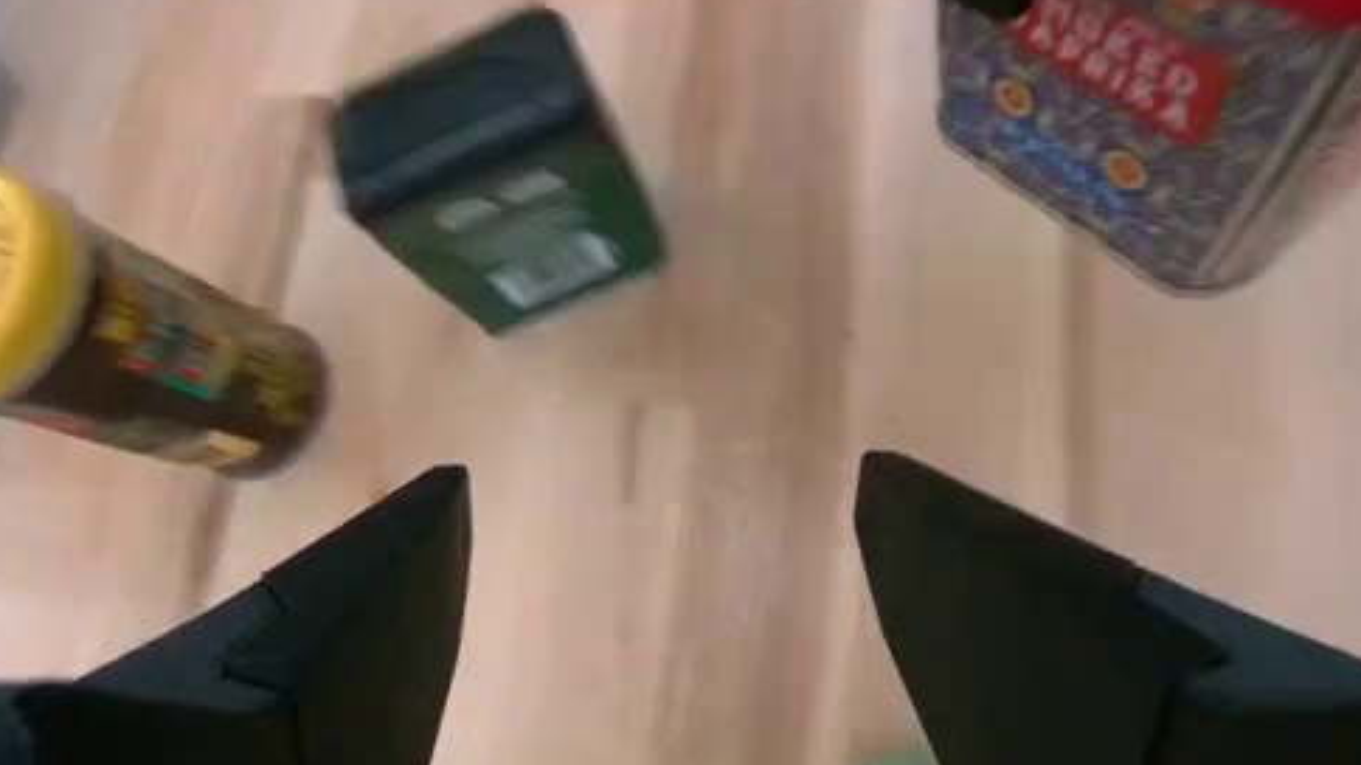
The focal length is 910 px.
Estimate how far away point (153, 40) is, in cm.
33.8
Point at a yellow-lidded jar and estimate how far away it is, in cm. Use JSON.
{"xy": [26, 322], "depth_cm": 17.5}
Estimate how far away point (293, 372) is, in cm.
25.7
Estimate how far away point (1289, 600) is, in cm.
19.1
